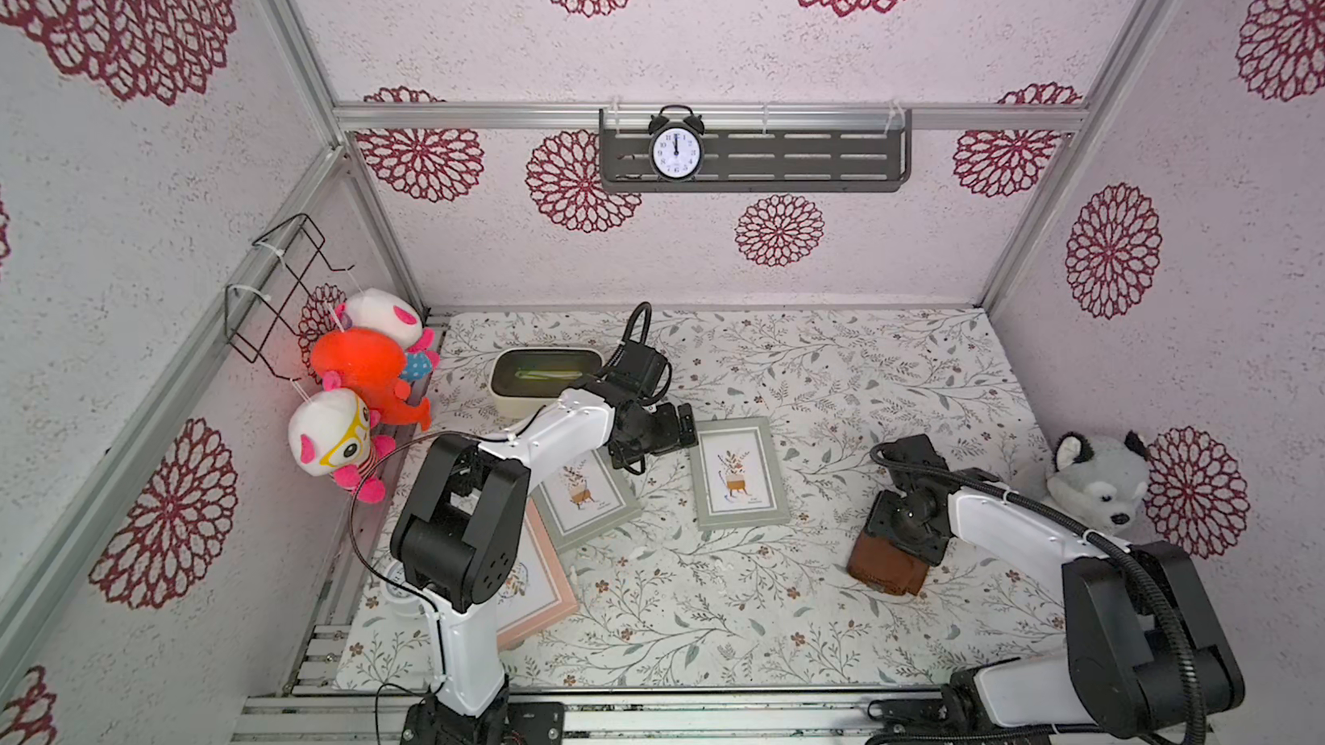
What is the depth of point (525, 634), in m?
0.823
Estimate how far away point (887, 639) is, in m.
0.835
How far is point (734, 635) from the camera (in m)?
0.836
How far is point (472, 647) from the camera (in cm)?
58.6
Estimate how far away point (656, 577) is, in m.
0.890
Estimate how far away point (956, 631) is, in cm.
84.1
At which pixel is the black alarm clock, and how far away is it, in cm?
(675, 147), 91.2 cm
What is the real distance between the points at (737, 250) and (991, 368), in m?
0.537
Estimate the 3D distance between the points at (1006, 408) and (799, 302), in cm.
44.1
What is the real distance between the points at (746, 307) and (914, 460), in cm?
59.3
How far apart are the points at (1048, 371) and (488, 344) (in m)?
1.059
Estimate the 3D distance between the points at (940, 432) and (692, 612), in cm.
53.7
